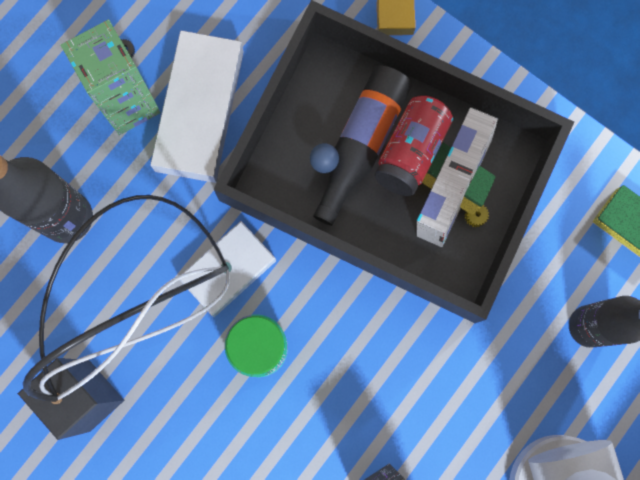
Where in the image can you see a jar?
(256, 346)

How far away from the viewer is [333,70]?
1.235 m

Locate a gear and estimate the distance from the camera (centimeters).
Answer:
[479,219], 118.5 centimeters

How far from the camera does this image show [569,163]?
1223mm

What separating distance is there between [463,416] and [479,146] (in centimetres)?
36.9

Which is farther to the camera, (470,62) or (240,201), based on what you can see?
(470,62)

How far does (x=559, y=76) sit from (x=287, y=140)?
108.6 cm

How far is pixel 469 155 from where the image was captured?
1.124 metres

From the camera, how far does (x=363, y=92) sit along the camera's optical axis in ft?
3.889

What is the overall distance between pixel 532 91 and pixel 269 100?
1.283 ft

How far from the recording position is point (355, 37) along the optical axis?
1194mm

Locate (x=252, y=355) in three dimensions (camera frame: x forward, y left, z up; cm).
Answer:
(106.6, 8.5, -14.6)

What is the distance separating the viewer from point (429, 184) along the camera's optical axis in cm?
116.6

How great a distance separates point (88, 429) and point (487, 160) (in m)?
0.665

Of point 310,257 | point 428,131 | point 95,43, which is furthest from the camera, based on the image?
point 310,257

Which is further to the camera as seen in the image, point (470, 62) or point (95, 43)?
point (470, 62)

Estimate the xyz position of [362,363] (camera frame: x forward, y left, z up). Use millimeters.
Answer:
(1170, -59, -171)

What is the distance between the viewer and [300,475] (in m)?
1.145

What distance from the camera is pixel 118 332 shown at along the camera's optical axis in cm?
117.0
